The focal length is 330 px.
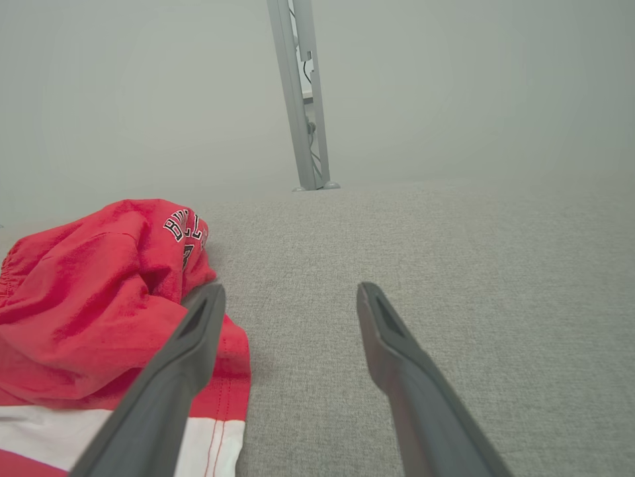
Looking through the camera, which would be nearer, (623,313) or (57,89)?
(623,313)

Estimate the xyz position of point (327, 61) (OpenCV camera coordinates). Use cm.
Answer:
(1.8, -34.0, 63.2)

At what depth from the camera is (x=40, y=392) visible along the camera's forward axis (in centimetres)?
17.9

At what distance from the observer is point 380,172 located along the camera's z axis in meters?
0.749

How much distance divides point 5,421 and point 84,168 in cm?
75.9

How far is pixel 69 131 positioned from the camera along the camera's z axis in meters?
0.718

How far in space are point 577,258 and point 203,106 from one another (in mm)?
676

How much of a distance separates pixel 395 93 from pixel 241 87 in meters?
0.310

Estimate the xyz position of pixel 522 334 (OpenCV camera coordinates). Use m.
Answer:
(0.126, 0.059, 0.214)

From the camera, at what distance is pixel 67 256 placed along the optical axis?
0.761 ft

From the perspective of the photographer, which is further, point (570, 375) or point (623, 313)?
point (623, 313)

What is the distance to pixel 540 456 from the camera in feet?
0.510

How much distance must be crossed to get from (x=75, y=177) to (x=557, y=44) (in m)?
1.074

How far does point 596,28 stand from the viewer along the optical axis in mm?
569

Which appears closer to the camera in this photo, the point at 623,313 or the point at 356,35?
the point at 623,313

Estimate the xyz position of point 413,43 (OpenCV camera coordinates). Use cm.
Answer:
(17.4, -35.3, 60.4)

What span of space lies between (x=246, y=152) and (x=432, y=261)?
22.06 inches

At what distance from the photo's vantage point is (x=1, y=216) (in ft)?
2.834

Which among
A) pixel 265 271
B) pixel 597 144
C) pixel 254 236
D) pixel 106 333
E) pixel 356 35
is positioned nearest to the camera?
pixel 106 333

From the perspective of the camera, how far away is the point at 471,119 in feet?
2.200

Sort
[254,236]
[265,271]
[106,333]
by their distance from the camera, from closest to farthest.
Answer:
[106,333]
[265,271]
[254,236]

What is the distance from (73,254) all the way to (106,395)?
11.2 cm

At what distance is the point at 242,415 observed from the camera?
0.182 m
